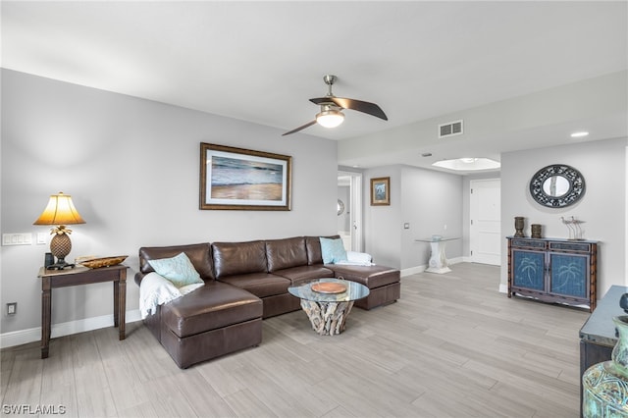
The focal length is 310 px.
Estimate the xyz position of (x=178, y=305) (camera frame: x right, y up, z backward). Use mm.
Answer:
(-1211, -861, -2760)

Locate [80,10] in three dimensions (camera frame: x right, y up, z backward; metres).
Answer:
(-1.57, 1.34, -2.09)

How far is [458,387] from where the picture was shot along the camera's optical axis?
2.35 meters

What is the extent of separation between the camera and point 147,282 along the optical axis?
308 cm

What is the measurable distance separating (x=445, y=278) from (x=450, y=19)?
16.3 feet

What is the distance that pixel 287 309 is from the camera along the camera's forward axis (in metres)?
3.94

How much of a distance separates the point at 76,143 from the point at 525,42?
437cm

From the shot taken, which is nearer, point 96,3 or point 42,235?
point 96,3

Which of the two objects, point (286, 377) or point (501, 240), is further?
point (501, 240)

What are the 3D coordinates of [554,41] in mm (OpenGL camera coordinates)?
(1896, 1317, -2438)

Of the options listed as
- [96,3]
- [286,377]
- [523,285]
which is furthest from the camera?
[523,285]

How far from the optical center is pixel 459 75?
3041mm

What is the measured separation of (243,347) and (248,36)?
8.82 ft

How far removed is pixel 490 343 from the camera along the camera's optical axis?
122 inches

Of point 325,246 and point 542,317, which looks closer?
point 542,317

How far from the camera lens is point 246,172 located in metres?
4.62

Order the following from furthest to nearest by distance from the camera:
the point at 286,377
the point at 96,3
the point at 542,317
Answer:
1. the point at 542,317
2. the point at 286,377
3. the point at 96,3

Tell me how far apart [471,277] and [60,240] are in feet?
21.1

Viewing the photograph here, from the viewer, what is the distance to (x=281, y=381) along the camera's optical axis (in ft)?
7.91

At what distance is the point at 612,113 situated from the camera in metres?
3.03

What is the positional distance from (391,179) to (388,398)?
184 inches

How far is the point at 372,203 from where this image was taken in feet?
21.9

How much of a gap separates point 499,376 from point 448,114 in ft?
10.3
